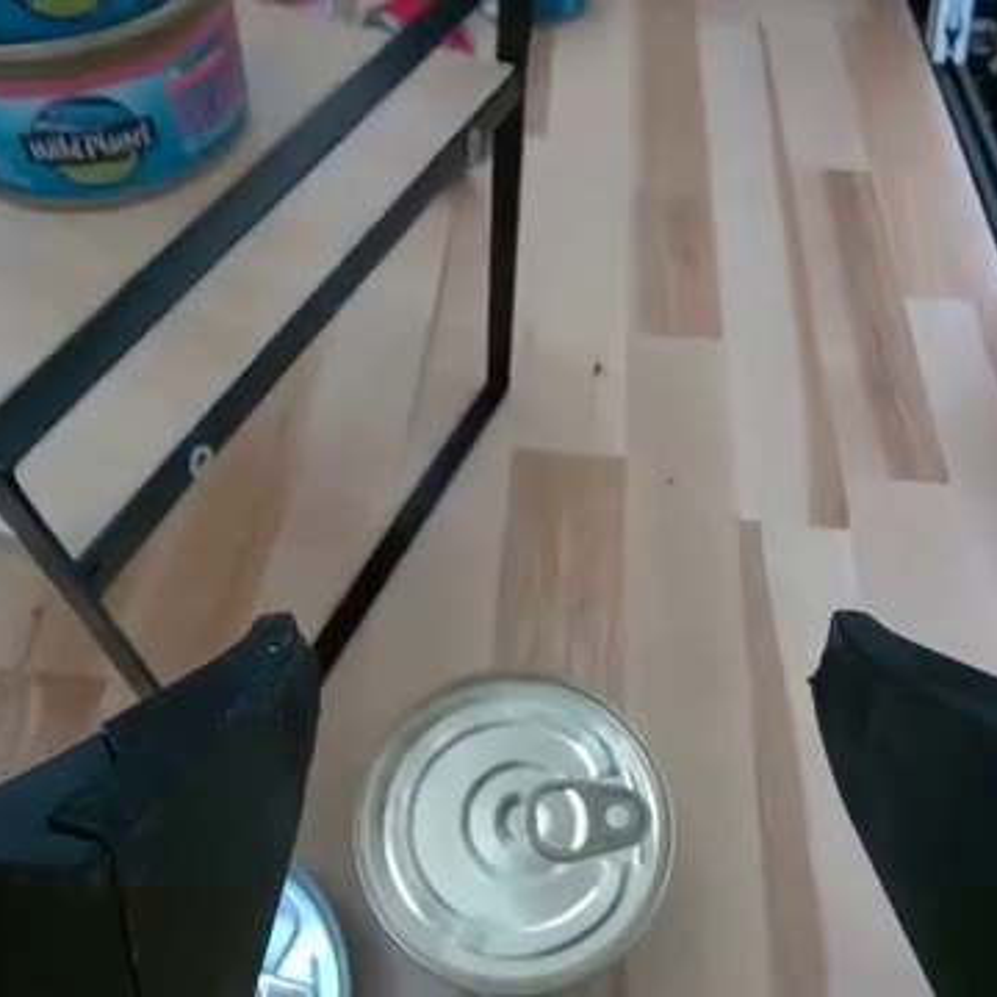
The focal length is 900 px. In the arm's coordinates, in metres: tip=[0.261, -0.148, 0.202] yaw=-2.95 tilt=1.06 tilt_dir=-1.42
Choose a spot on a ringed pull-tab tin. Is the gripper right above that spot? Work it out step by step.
Ringed pull-tab tin: at (508, 837)
Spot straight below the gripper: (477, 974)
Gap right in the image ~ 0.008 m
Gap up in the image ~ 0.034 m
Image right, in the arm's axes = (cos(yaw), sin(yaw)) = (cos(-2.95), sin(-2.95)) = (-0.982, -0.190)
Image up, in the arm's axes = (-sin(yaw), cos(yaw)) = (0.190, -0.982)
Move = gap right * image right + gap up * image up = 0.008 * (-0.982, -0.190) + 0.034 * (0.190, -0.982) = (-0.001, -0.035) m
Target = tip + move = (0.261, -0.148) + (-0.001, -0.035) = (0.260, -0.183) m
Distance to move = sqrt((-0.001)**2 + (-0.035)**2) = 0.035 m
Lined up (within 0.02 m)? 0.035 >= 0.02, so no
